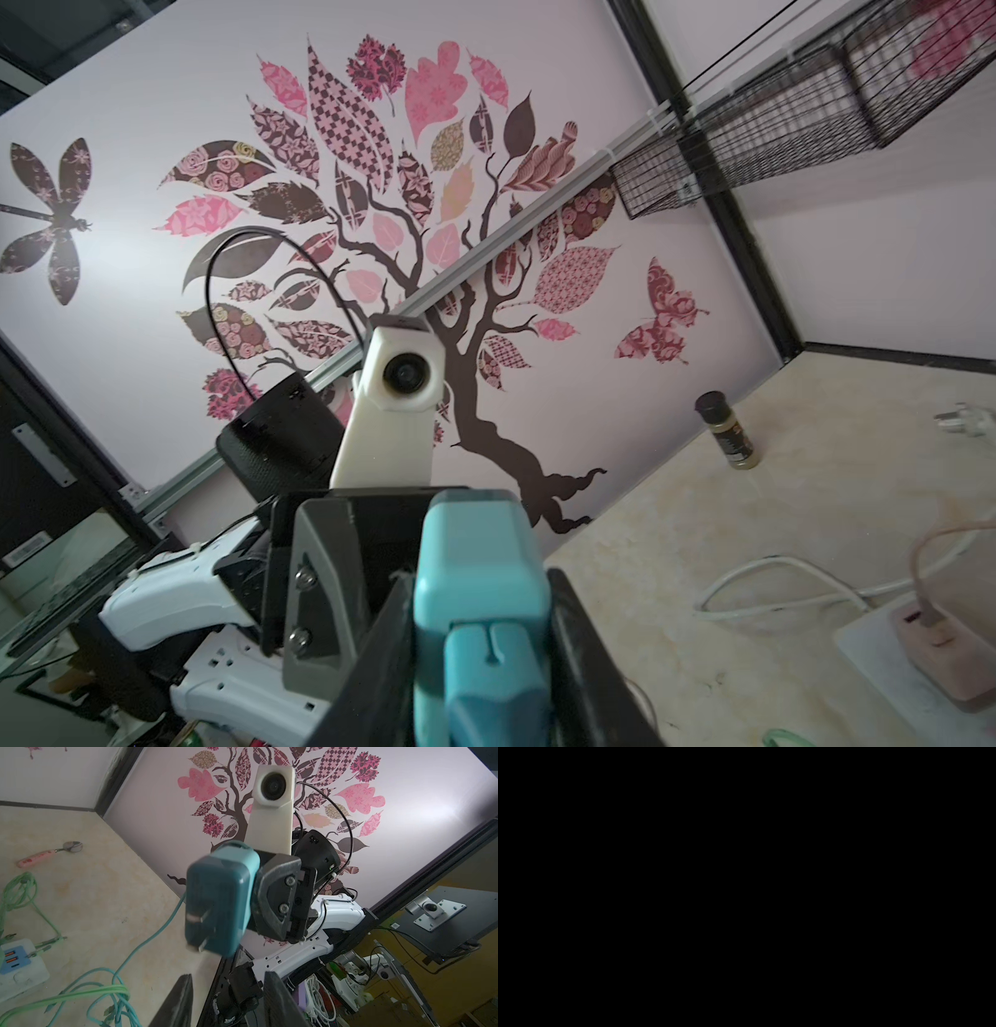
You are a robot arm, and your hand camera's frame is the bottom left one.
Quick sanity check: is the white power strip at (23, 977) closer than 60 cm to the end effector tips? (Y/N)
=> Y
